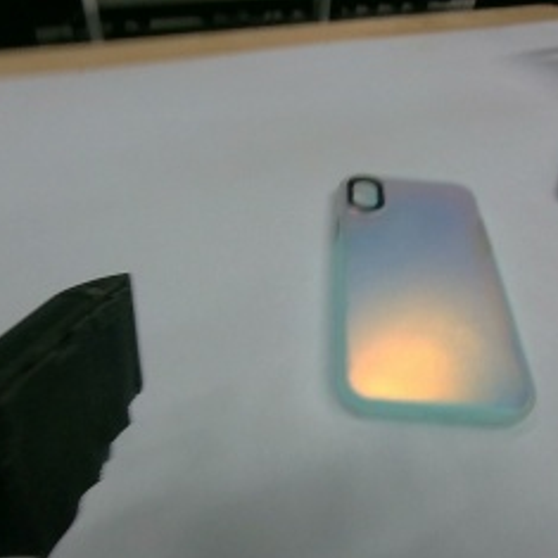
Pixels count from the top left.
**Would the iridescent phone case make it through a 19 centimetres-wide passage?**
yes

